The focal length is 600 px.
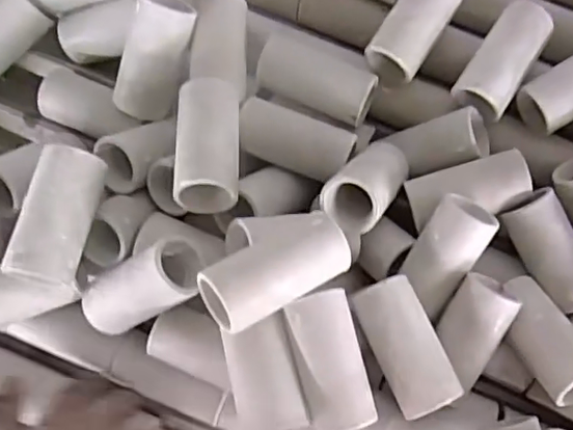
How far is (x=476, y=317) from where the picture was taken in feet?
1.196

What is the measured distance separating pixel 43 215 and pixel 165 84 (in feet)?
0.433

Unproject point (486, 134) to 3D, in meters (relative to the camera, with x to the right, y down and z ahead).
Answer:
(0.147, -0.059, 0.436)

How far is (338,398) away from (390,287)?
74 millimetres

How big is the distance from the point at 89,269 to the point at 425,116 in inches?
10.69

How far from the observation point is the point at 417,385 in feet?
1.135

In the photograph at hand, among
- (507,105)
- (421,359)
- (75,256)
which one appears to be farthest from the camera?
(507,105)

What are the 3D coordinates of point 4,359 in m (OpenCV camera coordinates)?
(-0.195, 0.101, 0.432)

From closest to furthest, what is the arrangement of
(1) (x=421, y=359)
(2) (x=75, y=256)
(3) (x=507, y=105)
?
(1) (x=421, y=359)
(2) (x=75, y=256)
(3) (x=507, y=105)

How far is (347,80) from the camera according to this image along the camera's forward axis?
43.4 cm

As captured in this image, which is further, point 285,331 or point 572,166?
point 572,166

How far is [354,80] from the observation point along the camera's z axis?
17.08 inches

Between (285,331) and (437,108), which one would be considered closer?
(285,331)

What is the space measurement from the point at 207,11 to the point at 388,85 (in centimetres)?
14.1

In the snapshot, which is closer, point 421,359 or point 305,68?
point 421,359

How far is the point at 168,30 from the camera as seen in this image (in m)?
0.436

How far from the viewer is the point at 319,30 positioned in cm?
49.5

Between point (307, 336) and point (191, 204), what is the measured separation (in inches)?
4.46

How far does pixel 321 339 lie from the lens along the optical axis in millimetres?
351

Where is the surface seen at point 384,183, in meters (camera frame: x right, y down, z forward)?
(0.064, -0.020, 0.390)

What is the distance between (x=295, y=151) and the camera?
42.3 centimetres

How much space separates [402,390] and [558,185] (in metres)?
0.187

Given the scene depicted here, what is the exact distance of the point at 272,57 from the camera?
441 millimetres
